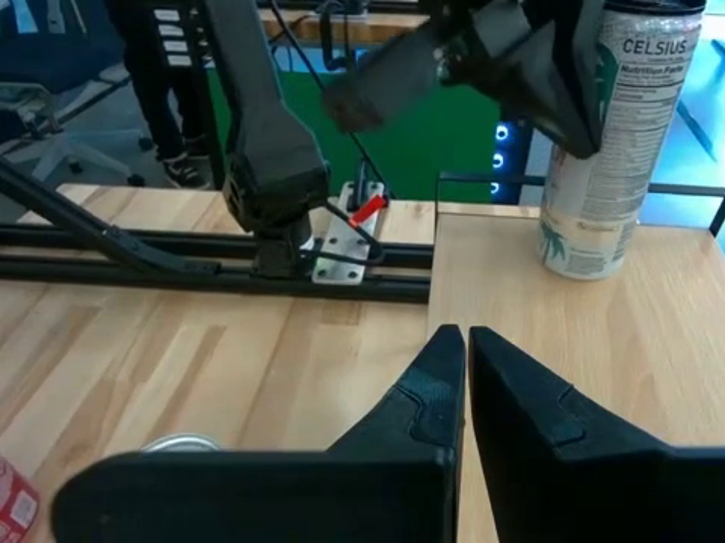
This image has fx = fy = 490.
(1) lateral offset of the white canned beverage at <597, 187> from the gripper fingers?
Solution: 81 mm to the right
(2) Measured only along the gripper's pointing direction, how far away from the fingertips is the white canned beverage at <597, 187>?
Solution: 170 mm
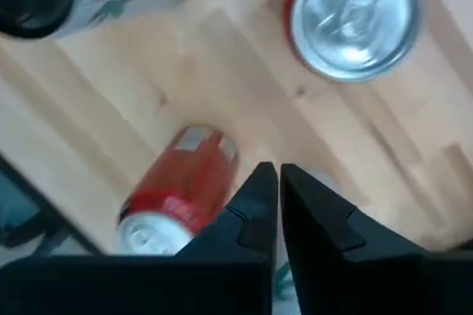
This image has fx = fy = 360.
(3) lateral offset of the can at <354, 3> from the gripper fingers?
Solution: 33 mm to the right
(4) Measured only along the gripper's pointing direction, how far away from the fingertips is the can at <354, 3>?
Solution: 64 mm
